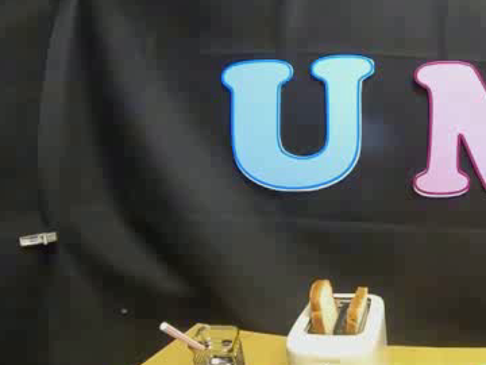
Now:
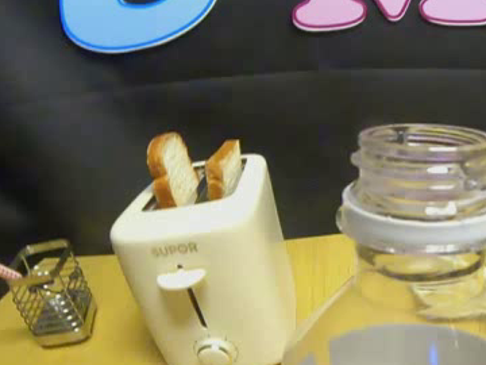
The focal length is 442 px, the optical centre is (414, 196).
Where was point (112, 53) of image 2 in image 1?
[274, 189]
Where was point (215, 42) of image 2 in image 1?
[351, 191]
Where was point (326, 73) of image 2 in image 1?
[435, 228]
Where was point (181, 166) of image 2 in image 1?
[329, 305]
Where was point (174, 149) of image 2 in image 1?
[326, 293]
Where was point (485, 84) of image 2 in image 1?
out of view
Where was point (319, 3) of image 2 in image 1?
[434, 174]
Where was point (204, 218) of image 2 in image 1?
[345, 345]
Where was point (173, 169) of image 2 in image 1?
[325, 307]
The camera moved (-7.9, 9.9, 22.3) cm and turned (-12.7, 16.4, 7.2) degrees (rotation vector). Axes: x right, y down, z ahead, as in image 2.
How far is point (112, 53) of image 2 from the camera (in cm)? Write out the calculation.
Match in image 1: (274, 189)
Lens distortion: too large to triangulate
Estimated depth ≈ 49.9 cm
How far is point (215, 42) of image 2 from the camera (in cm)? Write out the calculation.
Match in image 1: (351, 191)
Lens distortion: too large to triangulate
Estimated depth ≈ 55.1 cm
